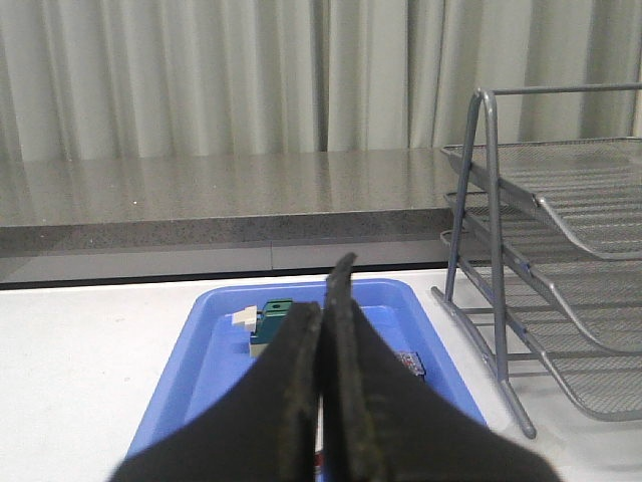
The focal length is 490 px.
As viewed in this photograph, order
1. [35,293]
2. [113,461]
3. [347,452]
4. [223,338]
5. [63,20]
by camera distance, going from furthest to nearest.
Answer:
[63,20] → [35,293] → [223,338] → [113,461] → [347,452]

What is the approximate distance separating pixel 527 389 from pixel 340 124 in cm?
91.8

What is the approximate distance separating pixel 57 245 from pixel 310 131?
70.2 centimetres

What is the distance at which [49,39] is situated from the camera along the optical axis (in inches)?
48.11

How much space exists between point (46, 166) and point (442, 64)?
39.53 inches

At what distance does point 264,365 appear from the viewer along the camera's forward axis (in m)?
0.088

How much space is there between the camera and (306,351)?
92mm

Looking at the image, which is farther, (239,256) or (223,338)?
(239,256)

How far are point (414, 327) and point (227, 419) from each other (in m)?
0.489

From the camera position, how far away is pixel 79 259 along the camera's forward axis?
730mm

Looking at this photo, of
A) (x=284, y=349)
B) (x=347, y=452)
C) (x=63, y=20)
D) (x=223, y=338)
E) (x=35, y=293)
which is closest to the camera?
(x=347, y=452)

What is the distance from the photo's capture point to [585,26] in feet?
3.992

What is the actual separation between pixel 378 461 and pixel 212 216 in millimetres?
689

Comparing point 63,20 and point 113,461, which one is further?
point 63,20

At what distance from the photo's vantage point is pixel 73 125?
1263mm

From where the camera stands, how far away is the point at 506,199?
1.456 feet

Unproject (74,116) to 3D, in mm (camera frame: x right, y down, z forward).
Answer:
(-623, -256, 1250)

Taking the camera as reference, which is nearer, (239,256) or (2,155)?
(239,256)

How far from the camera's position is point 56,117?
1281mm

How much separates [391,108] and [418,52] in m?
0.150

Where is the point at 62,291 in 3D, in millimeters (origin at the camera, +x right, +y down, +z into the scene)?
(-374, 105, 715)

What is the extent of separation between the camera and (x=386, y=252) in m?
0.750

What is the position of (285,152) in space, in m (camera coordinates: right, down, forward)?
(-0.098, -0.178, 1.313)
